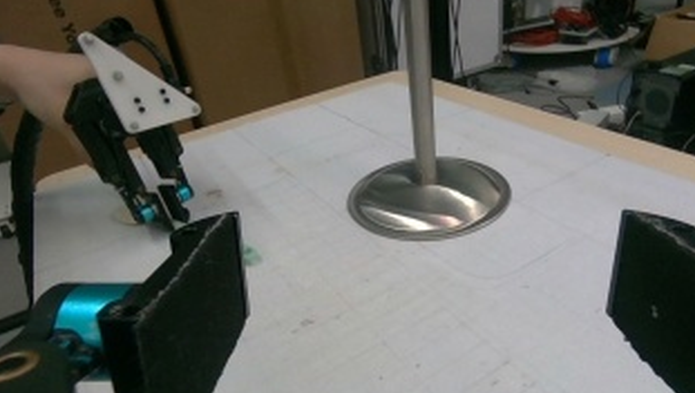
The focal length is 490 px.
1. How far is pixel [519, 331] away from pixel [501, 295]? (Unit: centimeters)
roughly 3.3 cm
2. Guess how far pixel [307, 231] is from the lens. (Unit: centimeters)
roughly 42.1 cm
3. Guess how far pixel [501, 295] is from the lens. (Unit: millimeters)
roughly 311 mm
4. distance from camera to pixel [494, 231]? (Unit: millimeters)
roughly 376 mm
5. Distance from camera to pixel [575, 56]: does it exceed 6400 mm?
no
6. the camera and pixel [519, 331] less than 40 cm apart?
yes
